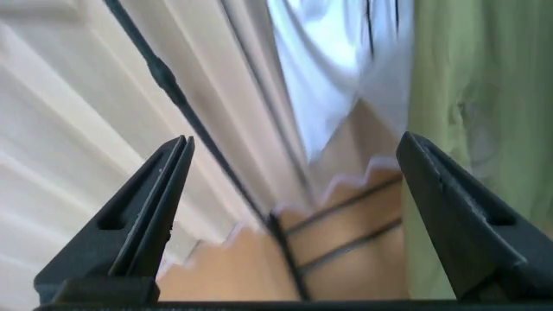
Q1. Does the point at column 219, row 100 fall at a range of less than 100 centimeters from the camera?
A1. Yep

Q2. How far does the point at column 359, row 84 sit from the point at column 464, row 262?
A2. 62.0 centimeters

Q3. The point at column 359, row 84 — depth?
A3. 67.8 centimeters

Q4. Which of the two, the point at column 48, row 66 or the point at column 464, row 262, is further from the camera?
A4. The point at column 48, row 66

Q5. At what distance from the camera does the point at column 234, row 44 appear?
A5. 66.4 centimeters

